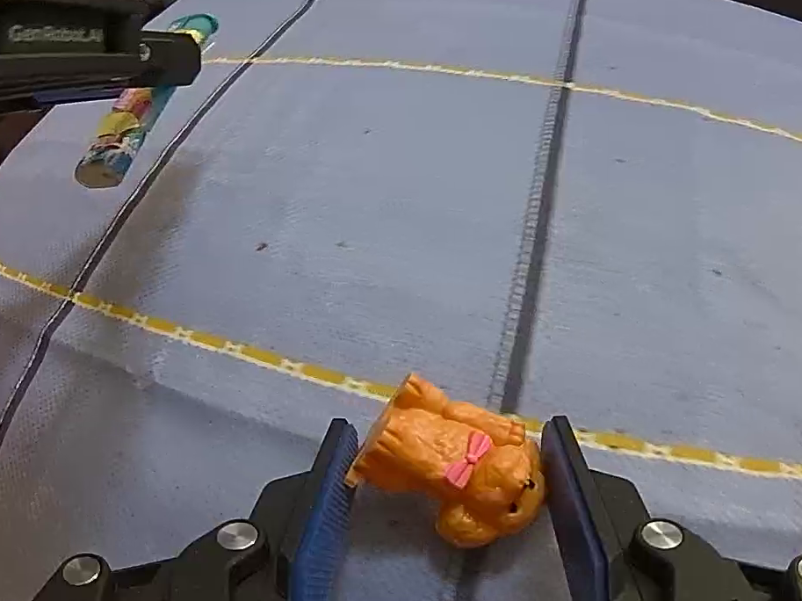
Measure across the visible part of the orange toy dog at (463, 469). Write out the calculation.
True size ≈ 3.8 cm
Opposite edges: (378, 420), (536, 511)
Size in pixels = sqrt((536 - 378)^2 + (511 - 420)^2) = 182 px
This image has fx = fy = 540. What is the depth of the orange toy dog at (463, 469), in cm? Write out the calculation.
Distance from the camera = focal length * true size / size in pixels = 540 * 3.8 / 182 = 11.3 cm
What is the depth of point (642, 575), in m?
0.070
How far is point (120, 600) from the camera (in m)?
0.061
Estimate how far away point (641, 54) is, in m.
0.242
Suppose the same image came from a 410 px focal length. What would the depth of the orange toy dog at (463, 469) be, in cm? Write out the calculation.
Distance from the camera = focal length * true size / size in pixels = 410 * 3.8 / 182 = 8.6 cm
